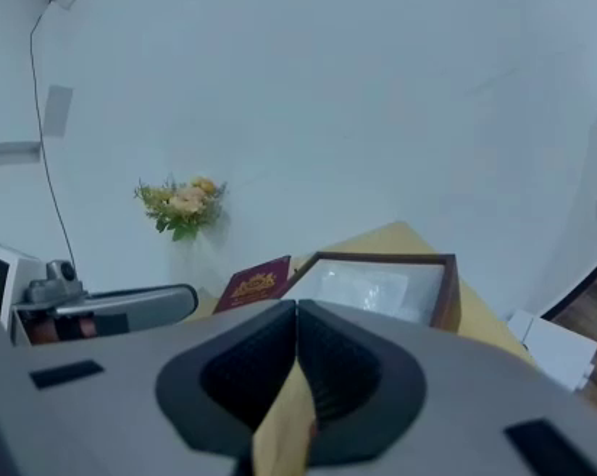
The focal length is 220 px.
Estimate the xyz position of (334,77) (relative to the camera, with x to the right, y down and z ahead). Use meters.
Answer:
(0.084, -0.354, 0.400)

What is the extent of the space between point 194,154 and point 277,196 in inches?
9.75

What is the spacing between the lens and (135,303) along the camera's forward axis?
13.4 centimetres

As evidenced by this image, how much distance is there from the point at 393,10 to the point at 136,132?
30.38 inches

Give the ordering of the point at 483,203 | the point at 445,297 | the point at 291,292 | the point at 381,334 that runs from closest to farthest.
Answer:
the point at 381,334
the point at 445,297
the point at 291,292
the point at 483,203

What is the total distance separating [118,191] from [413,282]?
821mm

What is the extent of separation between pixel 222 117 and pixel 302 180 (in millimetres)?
254

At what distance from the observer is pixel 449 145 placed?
0.420m

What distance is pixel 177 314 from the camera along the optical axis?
15.8cm

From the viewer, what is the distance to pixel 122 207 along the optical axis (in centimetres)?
60.0

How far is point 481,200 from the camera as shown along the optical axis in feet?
1.487

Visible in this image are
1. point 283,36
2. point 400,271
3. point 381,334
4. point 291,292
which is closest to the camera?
point 381,334

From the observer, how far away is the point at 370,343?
71mm

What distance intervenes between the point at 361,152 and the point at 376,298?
33.3 centimetres

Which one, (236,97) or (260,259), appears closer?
(236,97)

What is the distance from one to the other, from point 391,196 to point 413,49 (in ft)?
1.153

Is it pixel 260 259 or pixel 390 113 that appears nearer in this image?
pixel 390 113

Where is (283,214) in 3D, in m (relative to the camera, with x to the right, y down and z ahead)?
(-0.037, -0.056, 0.534)

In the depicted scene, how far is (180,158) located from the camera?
51.4 cm

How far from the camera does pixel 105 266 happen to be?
0.708m

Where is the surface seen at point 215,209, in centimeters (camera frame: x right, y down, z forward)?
(-20.1, -6.5, 50.2)

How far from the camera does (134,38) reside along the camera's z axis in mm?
394

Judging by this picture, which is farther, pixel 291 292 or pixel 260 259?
pixel 260 259
